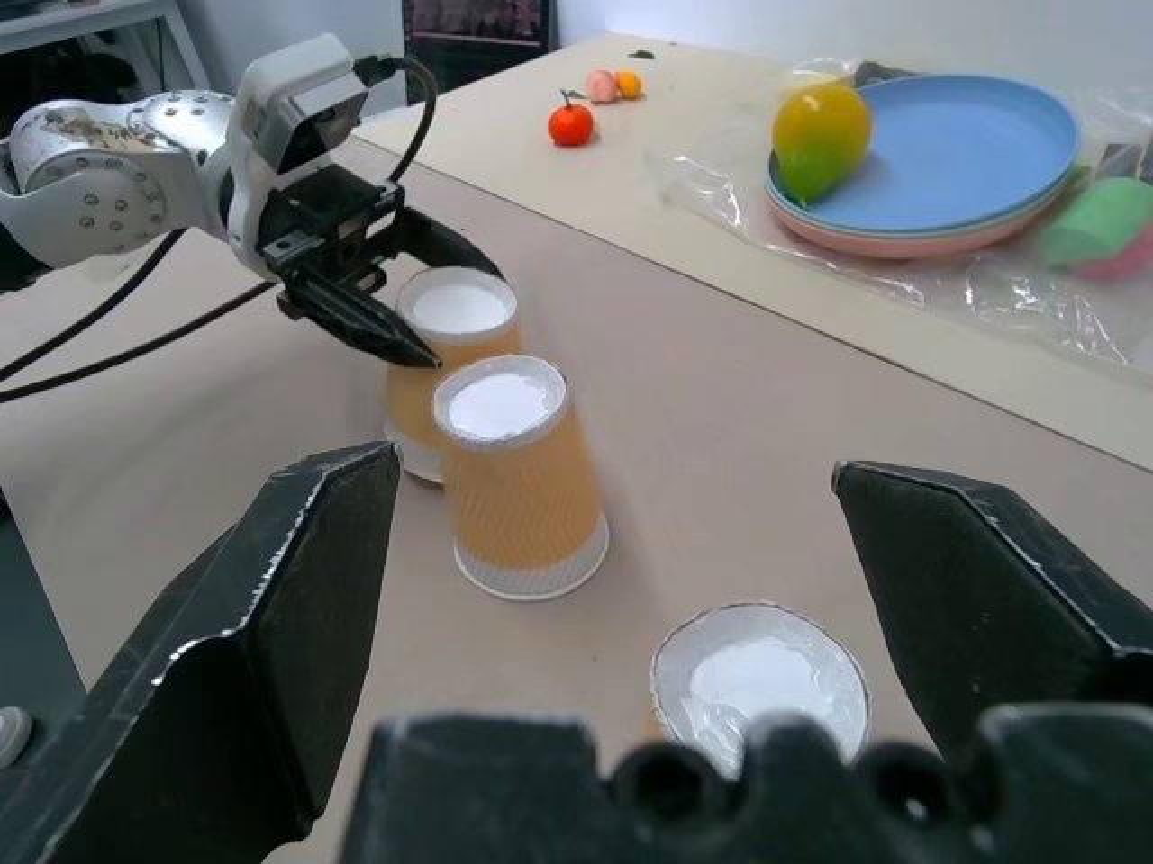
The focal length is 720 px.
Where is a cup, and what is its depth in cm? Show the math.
Position in the image: (530, 530)
Edge pixels: (503, 357), (540, 598)
Apparent size = √((540 - 503)² + (598 - 357)²) = 244 px
Actual size ≈ 10.3 cm
Depth = focal length · actual size / apparent size = 720 · 10.3 / 244 = 30.4 cm
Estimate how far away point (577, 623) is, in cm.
29.6
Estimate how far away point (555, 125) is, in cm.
64.3
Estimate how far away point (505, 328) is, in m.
0.321
